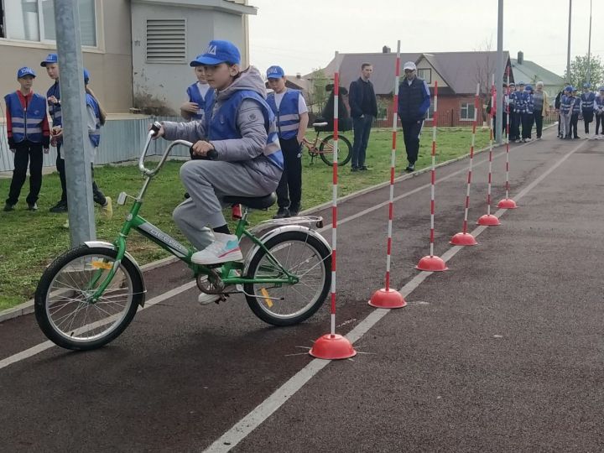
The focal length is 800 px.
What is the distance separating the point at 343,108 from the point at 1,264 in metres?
17.2

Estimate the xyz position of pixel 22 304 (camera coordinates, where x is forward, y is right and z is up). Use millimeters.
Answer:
(6629, -2327, -645)

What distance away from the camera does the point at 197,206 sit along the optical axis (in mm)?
5633

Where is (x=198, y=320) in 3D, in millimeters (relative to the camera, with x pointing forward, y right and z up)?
(6293, -818, -739)

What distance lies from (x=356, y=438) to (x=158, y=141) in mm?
16450

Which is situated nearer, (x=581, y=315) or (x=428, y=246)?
(x=581, y=315)

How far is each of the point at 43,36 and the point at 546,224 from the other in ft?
37.6

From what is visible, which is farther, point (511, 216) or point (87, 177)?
point (511, 216)

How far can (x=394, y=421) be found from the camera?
13.9ft

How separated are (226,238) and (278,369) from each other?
110cm

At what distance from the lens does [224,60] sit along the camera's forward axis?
561 centimetres

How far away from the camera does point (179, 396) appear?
468 cm

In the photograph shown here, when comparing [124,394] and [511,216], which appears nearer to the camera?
[124,394]

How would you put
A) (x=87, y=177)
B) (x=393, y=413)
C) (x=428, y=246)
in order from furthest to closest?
1. (x=428, y=246)
2. (x=87, y=177)
3. (x=393, y=413)

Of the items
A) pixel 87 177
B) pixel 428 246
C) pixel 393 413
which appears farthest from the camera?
pixel 428 246

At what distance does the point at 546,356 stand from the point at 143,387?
2621 millimetres

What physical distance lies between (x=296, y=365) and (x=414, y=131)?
1243cm

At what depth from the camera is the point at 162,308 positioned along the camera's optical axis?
21.8 ft

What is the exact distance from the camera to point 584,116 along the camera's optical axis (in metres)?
30.5

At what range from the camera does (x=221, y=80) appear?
565 cm

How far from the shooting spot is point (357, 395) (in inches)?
182

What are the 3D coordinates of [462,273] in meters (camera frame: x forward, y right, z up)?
(7.75, 1.56, -0.46)

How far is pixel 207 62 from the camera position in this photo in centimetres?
556
